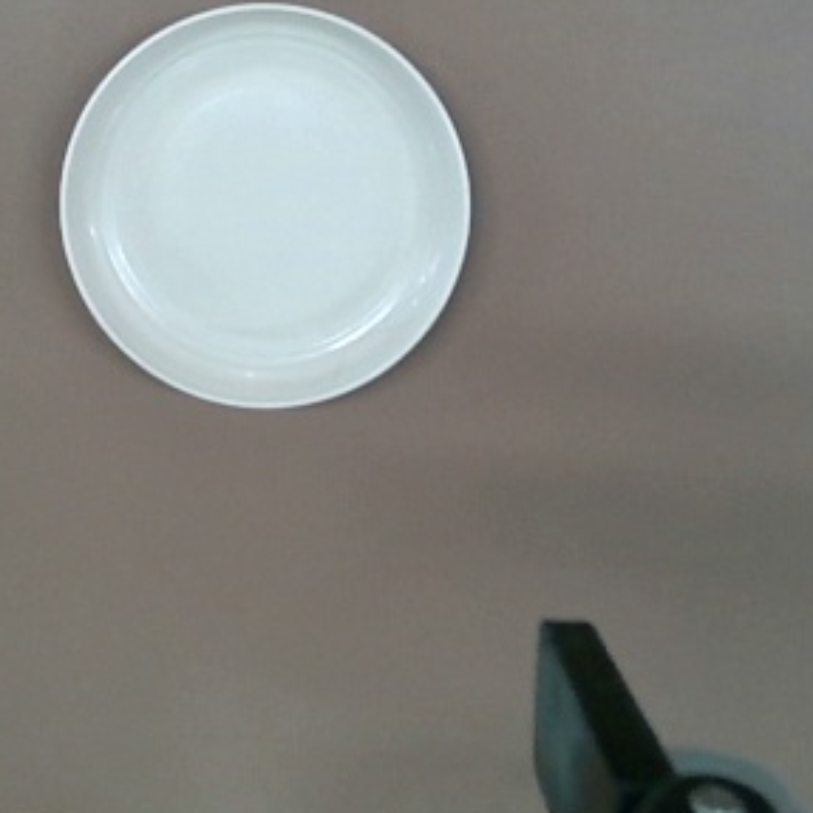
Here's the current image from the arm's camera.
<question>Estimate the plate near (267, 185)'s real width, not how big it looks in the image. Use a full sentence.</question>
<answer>The plate near (267, 185) is approximately 19.9 cm in width.</answer>
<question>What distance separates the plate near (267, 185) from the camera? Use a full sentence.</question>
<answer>The plate near (267, 185) appears at a camera distance of 55.3 cm.</answer>
